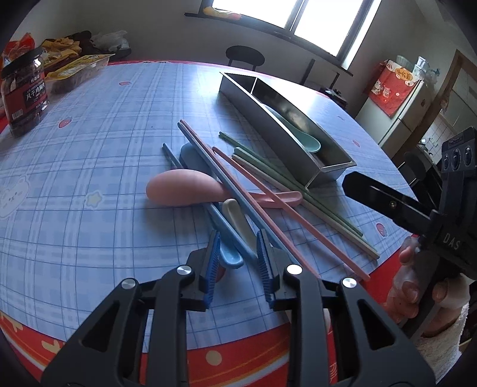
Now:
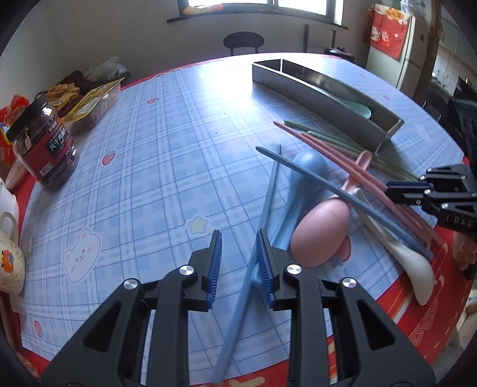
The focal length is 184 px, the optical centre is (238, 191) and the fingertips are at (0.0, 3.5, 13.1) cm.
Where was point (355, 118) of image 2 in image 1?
[293, 146]
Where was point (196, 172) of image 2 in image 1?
[115, 155]
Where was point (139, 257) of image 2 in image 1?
[46, 211]
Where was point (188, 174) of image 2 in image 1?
[109, 155]
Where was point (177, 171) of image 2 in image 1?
[103, 149]
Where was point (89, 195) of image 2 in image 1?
[38, 149]
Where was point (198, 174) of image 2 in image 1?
[116, 158]
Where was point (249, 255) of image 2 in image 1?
[119, 239]
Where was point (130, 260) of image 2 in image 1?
[40, 211]
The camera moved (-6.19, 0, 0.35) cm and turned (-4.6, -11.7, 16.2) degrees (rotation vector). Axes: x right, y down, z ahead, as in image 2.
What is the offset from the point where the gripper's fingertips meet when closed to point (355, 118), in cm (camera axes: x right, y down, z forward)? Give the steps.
In image 1: (293, 146)
Lens distortion: too large to triangulate
Depth ~ 18.3 cm
Right of the camera ~ 14.7 cm
Down from the camera ~ -9.2 cm
Offset = (right, down, depth) - fingertips = (14.7, -9.2, 18.3) - (0.0, 3.5, 13.1) = (14.7, -12.7, 5.2) cm
Would the fingertips close on that exact spot? no
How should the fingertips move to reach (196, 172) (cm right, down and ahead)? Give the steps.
In image 1: (115, 155)
Lens distortion: too large to triangulate
Depth ~ 18.2 cm
Right of the camera = (x - centre x) * depth / focal length = (196 - 238) * 18.2 / 184 = -4.2 cm
Down from the camera = (y - centre y) * depth / focal length = (172 - 191) * 18.2 / 184 = -1.9 cm
Offset = (right, down, depth) - fingertips = (-4.2, -1.9, 18.2) - (0.0, 3.5, 13.1) = (-4.2, -5.4, 5.1) cm
Would the fingertips close on that exact spot? no
